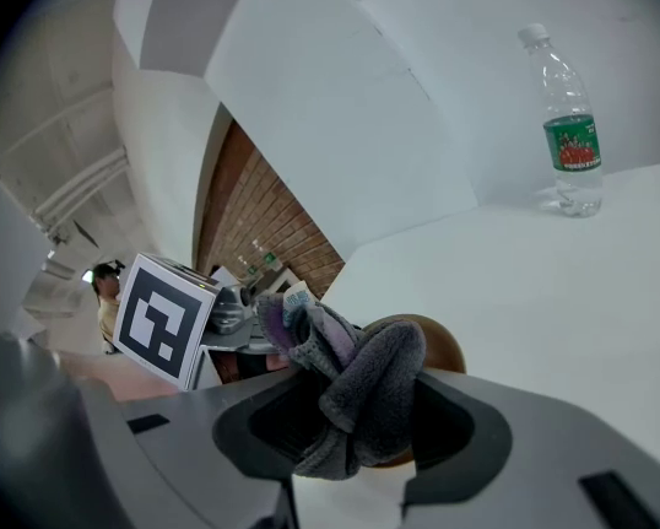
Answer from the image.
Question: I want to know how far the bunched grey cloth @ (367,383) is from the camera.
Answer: Roughly 0.077 m.

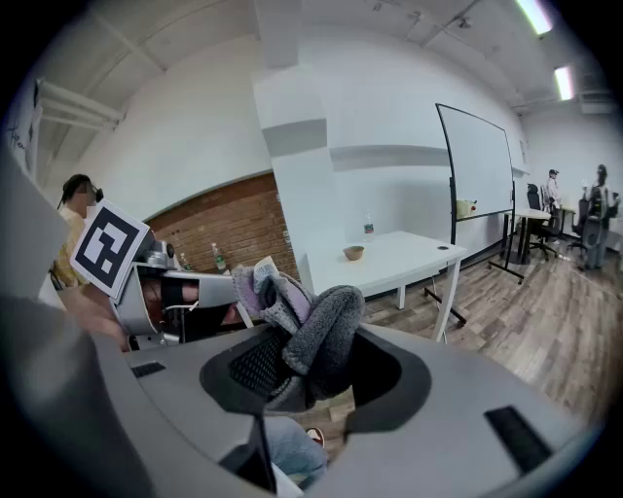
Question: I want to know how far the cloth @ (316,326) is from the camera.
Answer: Roughly 0.081 m.

